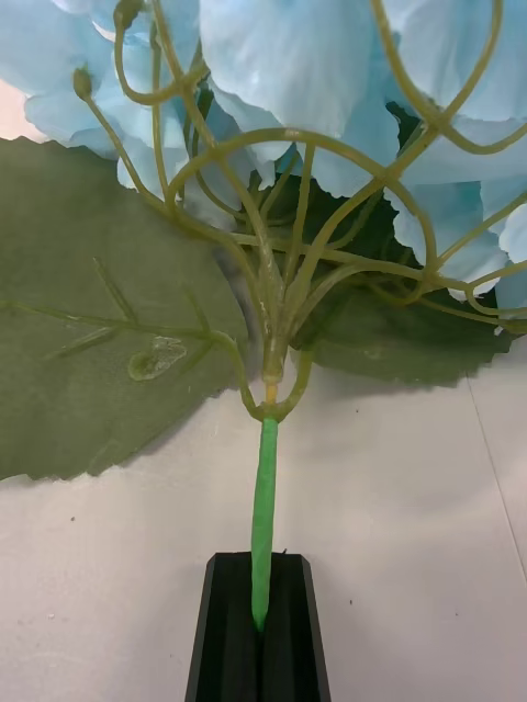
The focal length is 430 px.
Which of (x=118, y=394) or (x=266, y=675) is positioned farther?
(x=118, y=394)

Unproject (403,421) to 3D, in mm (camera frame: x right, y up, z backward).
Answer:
(39, -19, -118)

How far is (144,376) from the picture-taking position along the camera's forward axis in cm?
11.7

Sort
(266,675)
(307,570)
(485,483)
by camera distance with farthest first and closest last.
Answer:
(485,483), (307,570), (266,675)

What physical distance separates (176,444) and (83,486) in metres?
0.026

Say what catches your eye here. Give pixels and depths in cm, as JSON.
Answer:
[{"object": "blue flower", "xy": [328, 65], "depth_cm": 6.7}, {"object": "large green leaf", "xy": [98, 328], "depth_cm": 12.0}, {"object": "counter", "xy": [417, 525], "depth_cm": 11.3}]

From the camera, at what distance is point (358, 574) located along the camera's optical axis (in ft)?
0.363

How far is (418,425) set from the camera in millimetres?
118

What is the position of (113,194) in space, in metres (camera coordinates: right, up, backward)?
(-0.044, 0.047, -0.127)

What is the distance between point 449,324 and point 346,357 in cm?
3.0

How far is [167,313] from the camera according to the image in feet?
0.395

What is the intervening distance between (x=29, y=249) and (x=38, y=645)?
106 millimetres

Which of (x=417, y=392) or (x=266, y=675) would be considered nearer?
(x=266, y=675)

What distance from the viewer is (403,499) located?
0.375 feet

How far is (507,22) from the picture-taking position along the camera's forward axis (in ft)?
0.204

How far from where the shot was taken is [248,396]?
114 mm

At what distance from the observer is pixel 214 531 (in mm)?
112

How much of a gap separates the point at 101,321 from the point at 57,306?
0.014m
